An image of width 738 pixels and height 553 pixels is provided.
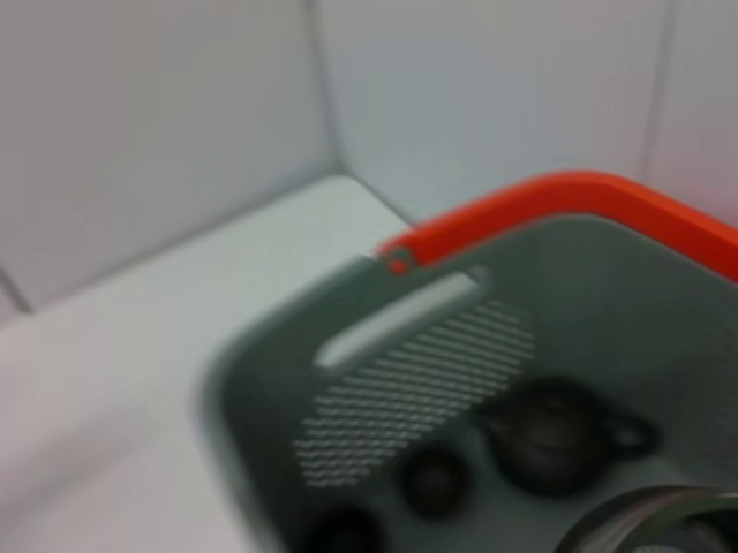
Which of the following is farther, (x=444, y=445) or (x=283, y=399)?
(x=444, y=445)

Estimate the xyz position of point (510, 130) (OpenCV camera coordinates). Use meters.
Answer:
(0.092, -0.102, 0.481)

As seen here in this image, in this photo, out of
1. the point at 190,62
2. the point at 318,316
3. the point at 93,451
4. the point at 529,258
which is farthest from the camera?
the point at 190,62

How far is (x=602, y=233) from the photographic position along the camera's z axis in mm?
395

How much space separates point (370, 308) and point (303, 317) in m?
0.04

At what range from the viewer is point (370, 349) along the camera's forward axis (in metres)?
0.40

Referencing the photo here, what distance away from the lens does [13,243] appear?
2.089 ft

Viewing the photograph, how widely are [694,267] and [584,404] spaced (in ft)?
0.40

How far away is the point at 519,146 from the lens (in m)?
0.48

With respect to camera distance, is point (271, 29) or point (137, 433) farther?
point (271, 29)

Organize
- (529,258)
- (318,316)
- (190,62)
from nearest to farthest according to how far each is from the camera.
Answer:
(318,316) → (529,258) → (190,62)

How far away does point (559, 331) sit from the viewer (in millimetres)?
458

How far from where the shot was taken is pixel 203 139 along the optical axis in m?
0.67

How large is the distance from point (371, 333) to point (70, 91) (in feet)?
1.06

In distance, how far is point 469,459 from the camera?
18.53 inches

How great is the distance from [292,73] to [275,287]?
0.21 meters

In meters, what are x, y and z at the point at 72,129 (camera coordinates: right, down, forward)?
(-0.262, -0.130, 0.607)

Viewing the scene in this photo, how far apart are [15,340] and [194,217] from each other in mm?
200

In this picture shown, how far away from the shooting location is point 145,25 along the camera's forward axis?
1.936 feet

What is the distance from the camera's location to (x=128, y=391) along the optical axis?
0.58 m

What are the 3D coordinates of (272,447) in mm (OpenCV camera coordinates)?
(-55, 89, 373)

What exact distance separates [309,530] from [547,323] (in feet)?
0.65
